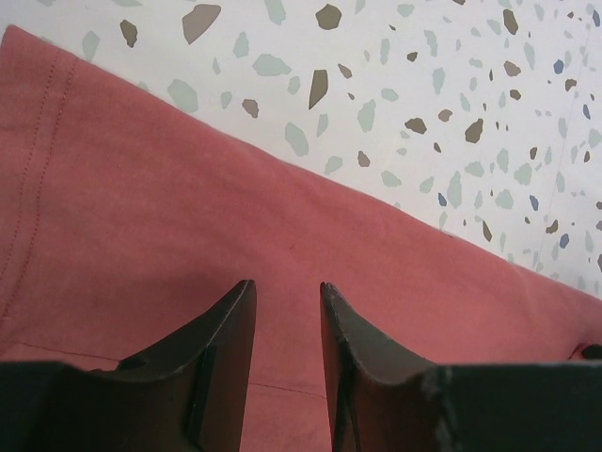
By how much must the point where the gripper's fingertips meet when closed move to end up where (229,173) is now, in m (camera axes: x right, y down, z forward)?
(-0.032, -0.053, 0.041)

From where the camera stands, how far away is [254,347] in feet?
0.667

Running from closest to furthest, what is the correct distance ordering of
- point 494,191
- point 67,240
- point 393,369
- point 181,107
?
point 393,369 → point 67,240 → point 181,107 → point 494,191

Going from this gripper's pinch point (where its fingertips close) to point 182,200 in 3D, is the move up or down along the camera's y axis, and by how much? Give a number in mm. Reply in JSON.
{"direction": "up", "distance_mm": 39}

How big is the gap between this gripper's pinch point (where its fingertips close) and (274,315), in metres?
0.064

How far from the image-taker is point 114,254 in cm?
17.1

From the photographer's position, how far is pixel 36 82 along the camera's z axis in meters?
0.149

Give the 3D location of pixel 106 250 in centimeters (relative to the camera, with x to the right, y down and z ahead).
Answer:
(-9.3, 1.0, 17.0)

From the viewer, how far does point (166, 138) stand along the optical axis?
17.3cm

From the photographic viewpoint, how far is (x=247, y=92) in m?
0.202

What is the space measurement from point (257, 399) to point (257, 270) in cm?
7.2

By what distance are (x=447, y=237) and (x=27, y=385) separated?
256 millimetres

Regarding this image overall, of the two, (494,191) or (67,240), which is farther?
(494,191)

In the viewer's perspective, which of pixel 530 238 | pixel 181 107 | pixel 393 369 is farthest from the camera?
pixel 530 238

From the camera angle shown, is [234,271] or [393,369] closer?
[393,369]

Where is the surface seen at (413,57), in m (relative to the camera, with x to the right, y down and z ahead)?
(0.074, -0.119, 0.253)

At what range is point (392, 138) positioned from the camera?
0.246 m

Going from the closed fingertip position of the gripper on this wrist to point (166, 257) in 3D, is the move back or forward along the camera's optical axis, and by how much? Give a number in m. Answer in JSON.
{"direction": "forward", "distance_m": 0.032}

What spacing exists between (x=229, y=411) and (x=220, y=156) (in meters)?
0.127

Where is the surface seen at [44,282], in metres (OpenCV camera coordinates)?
(-0.114, 0.023, 0.157)

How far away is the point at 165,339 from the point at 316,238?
0.139 metres

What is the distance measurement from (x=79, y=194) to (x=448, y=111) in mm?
242

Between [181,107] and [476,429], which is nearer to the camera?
[476,429]

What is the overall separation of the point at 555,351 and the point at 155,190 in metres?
0.340

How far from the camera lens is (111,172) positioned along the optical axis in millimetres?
168

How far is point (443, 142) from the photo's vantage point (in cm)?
26.6

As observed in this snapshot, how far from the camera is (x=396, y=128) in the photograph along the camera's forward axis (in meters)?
0.247
